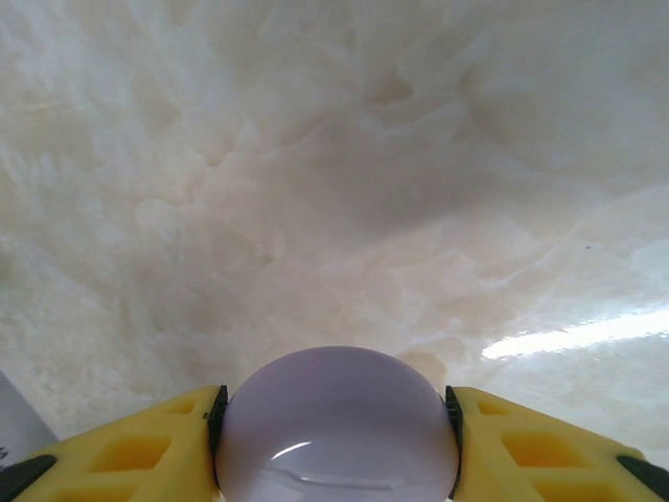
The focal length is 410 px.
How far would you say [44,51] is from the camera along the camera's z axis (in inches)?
7.09

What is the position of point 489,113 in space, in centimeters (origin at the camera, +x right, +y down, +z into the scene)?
(4.0, -3.7, 10.6)

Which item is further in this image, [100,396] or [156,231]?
[100,396]

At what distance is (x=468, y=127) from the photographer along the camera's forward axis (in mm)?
111

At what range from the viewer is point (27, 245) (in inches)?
11.03

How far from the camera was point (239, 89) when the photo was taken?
14.0 centimetres

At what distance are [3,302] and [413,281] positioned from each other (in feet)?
1.269

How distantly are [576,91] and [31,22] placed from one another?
212 millimetres

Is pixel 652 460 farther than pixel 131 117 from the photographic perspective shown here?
No

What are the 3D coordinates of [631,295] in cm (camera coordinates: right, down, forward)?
(8.0, 1.1, 11.0)

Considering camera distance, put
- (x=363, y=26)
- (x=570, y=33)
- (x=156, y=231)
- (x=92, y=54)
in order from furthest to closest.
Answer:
(x=156, y=231) → (x=92, y=54) → (x=363, y=26) → (x=570, y=33)

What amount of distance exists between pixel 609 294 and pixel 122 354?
28.9 cm

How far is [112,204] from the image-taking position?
0.208 m

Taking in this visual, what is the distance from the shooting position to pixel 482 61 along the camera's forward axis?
10.2cm

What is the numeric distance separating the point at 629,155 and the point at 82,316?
323mm

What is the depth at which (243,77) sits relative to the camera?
13.7 centimetres

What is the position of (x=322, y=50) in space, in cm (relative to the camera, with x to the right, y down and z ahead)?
(-0.4, -6.0, 12.0)

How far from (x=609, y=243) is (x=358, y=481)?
0.087 metres

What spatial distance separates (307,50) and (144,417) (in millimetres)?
106

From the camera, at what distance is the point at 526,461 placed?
71 mm

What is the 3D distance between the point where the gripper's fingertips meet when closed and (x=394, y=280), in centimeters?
6.2

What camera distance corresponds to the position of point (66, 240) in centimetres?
25.0

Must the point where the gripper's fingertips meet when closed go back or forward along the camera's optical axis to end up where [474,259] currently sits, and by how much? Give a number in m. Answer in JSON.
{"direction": "forward", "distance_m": 0.034}

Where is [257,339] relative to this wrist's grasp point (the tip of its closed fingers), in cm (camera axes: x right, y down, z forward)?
(-3.8, 0.6, 10.7)

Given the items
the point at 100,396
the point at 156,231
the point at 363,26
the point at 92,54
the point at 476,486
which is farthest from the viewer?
the point at 100,396

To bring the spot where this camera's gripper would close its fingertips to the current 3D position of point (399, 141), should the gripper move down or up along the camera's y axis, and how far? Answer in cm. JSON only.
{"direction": "up", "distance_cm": 6.9}

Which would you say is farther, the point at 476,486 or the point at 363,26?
the point at 363,26
